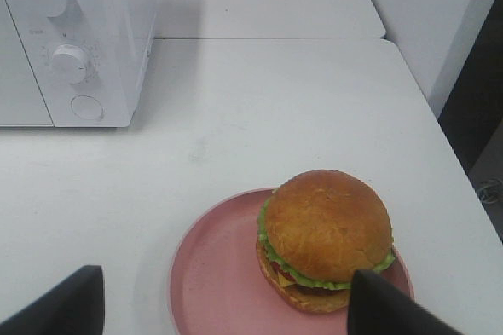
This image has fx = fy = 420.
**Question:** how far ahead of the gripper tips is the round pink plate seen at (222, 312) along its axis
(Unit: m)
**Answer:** 0.210 m

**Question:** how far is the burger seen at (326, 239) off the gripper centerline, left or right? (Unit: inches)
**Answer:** 3.0 in to the right

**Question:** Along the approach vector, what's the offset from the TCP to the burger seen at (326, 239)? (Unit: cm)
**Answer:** 18.4 cm

